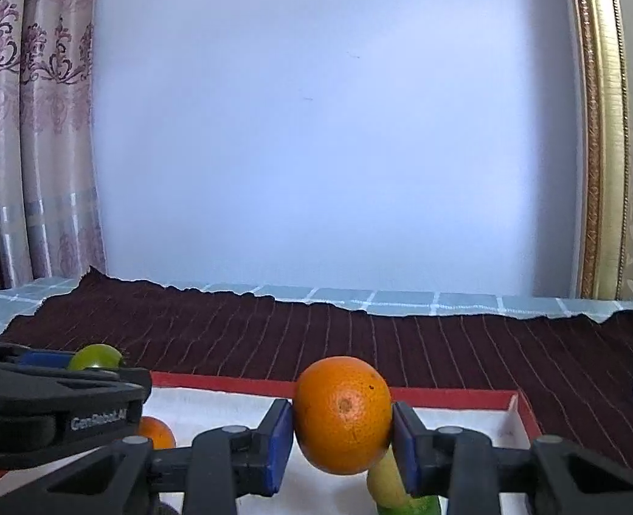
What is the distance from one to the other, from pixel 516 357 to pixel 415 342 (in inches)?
4.20

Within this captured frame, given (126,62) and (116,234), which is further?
(116,234)

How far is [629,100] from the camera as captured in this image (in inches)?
22.20

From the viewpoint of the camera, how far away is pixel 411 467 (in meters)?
0.094

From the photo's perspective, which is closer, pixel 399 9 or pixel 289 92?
pixel 399 9

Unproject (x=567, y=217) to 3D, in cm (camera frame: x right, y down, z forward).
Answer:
(45.3, -8.2, 73.5)

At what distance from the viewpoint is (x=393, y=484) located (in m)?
0.185

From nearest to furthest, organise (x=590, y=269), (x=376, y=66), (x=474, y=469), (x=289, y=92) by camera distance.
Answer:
1. (x=474, y=469)
2. (x=590, y=269)
3. (x=376, y=66)
4. (x=289, y=92)

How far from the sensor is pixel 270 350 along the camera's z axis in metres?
0.455

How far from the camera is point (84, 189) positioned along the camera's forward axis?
1.198 m

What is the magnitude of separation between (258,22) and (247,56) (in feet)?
0.275

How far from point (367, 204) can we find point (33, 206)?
0.884 metres

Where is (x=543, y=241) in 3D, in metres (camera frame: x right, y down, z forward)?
(0.416, -0.035, 0.763)

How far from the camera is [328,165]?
0.915m

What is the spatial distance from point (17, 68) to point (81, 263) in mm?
605

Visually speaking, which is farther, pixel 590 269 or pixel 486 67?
pixel 486 67

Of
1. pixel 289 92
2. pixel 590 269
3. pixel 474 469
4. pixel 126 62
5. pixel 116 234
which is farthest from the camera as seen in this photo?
pixel 116 234

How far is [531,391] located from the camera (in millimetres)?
337

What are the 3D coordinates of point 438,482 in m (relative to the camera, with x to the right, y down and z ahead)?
(0.027, 0.049, 0.088)

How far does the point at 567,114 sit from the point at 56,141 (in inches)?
49.85

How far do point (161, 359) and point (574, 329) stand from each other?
45.6 cm

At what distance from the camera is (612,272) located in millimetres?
615

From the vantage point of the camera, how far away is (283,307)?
0.585m
